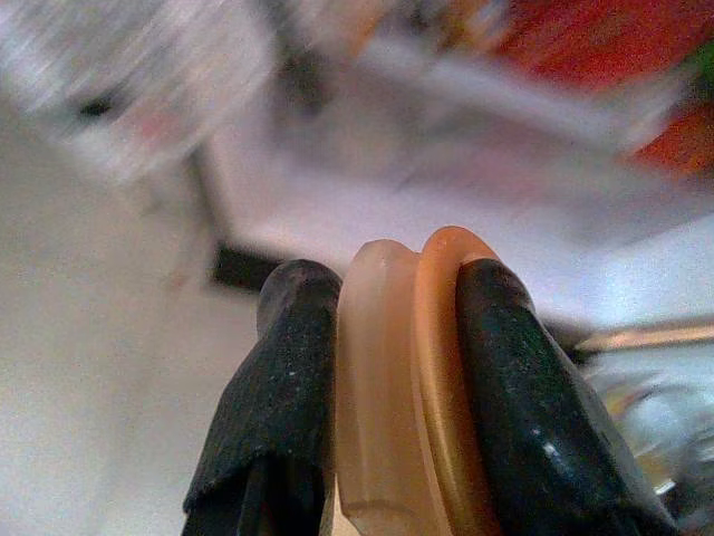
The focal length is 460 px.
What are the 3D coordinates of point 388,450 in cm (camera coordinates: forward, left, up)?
(6.7, -0.4, -2.7)

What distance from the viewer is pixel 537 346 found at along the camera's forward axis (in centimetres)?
6.2

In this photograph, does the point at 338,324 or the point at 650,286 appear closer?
the point at 338,324

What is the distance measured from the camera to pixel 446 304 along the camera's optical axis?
0.080 m

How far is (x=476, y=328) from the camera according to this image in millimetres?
70

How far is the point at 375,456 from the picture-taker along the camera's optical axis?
6.7 cm

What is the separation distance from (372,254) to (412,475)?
46 mm

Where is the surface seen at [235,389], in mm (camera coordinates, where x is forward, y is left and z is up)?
(64, 18, -17)

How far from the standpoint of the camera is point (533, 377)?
2.30 inches

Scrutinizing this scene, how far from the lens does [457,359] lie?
0.072 meters

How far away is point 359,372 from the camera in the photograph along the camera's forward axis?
0.074m

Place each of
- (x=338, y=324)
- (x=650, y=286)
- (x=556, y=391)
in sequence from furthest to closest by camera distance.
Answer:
1. (x=650, y=286)
2. (x=338, y=324)
3. (x=556, y=391)

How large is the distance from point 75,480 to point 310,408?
71.2 centimetres

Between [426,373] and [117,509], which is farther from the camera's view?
[117,509]

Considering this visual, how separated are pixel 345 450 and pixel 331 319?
21 mm

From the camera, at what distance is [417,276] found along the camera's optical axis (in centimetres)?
8.5

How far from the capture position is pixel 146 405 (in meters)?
0.636

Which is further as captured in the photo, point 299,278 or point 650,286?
point 650,286

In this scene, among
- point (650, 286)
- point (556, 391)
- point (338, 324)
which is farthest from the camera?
point (650, 286)

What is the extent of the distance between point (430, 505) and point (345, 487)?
0.014 meters

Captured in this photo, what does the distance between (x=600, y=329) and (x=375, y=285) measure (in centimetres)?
66.7

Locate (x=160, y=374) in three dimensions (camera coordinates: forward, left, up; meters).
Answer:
(0.642, 0.287, -0.152)
